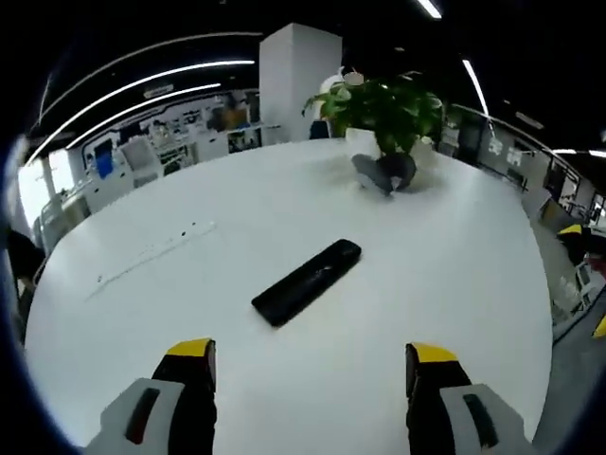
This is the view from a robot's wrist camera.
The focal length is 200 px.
How far is the spot at (289, 134) from me, looking through this camera? Reply in plain English.
Answer:
The range from the camera to the spot at (289, 134) is 241.7 centimeters.
Which is more close to camera, the spot at (297, 336) or the spot at (244, 210)? Reply in plain English.
Answer:
In this photo, of the spot at (297, 336) and the spot at (244, 210), the one closer to the camera is the spot at (297, 336).
Assess if the spot at (239, 124) is at a larger distance from the camera than the spot at (219, 150). True or false?
Answer:
True
If I'm looking through this camera, how far away is the spot at (243, 332)? Reply in plain English.
Answer:
The distance from the camera to the spot at (243, 332) is 18.2 centimeters.
Could you estimate how far the spot at (370, 282) is from the camera? Reply in plain English.
Answer:
The spot at (370, 282) sits 23.8 centimeters from the camera.
Can you estimate how far the spot at (244, 210) is from the spot at (297, 336)? Reply in plain English.
Answer:
The distance separating the spot at (297, 336) and the spot at (244, 210) is roughly 27.6 centimeters.
Estimate how far the spot at (243, 332) lies from the spot at (219, 150) in the physical scene. Reply in plain English.
Answer:
The actual distance between the spot at (219, 150) and the spot at (243, 332) is close to 232.4 centimeters.
